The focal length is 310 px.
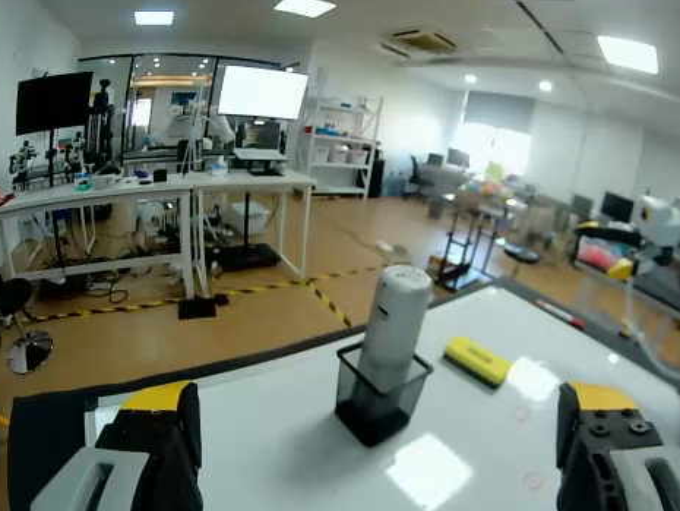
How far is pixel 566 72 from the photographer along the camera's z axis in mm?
2504

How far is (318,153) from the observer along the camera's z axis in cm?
452.9

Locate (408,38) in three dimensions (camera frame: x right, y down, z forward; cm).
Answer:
(83.1, -296.5, 340.7)

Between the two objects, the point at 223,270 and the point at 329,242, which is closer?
the point at 223,270

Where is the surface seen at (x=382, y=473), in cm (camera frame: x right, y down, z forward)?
(3.7, 23.1, 26.8)

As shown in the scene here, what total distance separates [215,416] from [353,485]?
0.173 m

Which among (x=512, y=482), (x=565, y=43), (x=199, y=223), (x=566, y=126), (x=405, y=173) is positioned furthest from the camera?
(x=405, y=173)

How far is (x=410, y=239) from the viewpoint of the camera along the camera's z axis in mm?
3508

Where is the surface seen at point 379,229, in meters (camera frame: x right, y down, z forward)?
(0.475, -0.318, 3.719)

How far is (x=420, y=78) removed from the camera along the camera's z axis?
4889 millimetres

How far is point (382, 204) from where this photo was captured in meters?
4.982

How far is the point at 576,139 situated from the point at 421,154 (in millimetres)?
2904

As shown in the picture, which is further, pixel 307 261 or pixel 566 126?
pixel 566 126

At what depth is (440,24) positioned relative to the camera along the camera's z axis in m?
2.685

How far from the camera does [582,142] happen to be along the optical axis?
11.143 feet

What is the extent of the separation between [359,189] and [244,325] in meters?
3.783

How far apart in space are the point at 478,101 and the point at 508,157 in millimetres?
1192

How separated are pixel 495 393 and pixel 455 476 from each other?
6.64 inches

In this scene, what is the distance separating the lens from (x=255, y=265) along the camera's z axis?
2.368 metres

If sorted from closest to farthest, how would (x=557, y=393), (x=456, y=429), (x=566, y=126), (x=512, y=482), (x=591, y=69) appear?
1. (x=512, y=482)
2. (x=456, y=429)
3. (x=557, y=393)
4. (x=591, y=69)
5. (x=566, y=126)

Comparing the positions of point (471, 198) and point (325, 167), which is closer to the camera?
point (471, 198)

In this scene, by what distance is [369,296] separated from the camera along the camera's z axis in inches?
86.91

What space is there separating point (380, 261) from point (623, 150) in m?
4.006
